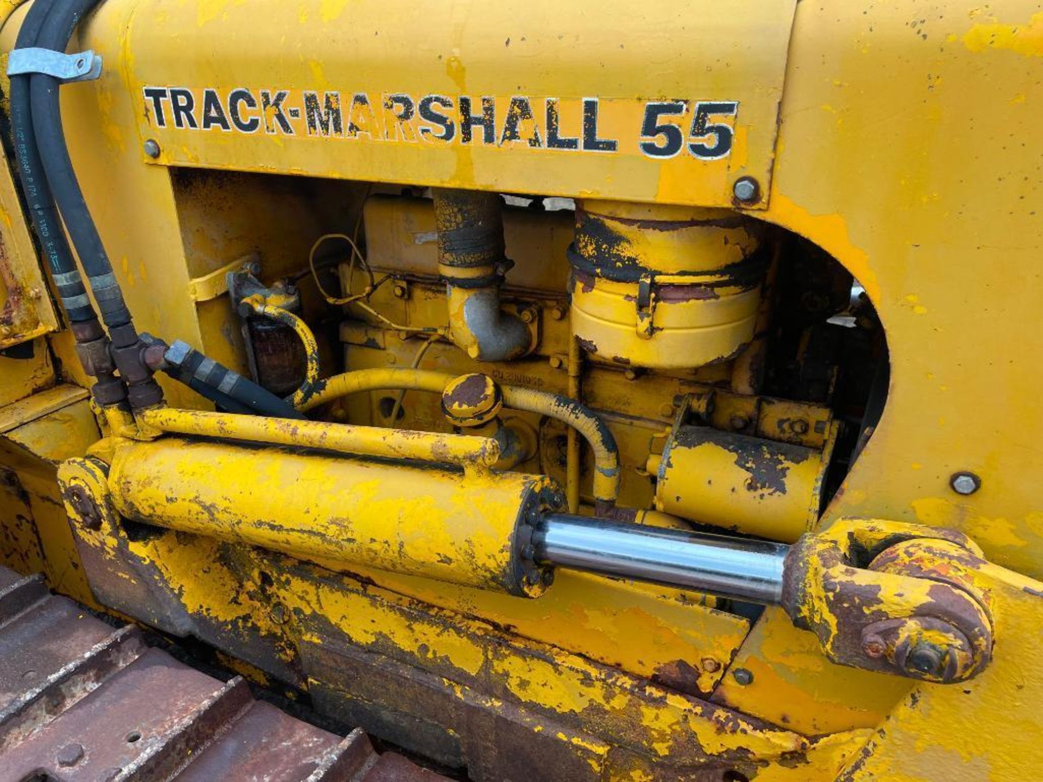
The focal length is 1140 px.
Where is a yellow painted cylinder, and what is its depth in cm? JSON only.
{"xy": [340, 510], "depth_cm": 133.4}
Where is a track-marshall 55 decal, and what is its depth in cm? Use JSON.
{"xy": [457, 120], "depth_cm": 123.4}
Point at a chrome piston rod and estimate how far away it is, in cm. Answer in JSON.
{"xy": [664, 557], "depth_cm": 123.8}
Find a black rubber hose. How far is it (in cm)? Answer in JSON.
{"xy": [225, 385], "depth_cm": 151.1}
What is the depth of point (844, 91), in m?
1.060
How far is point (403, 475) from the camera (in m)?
1.342
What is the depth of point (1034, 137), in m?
1.011
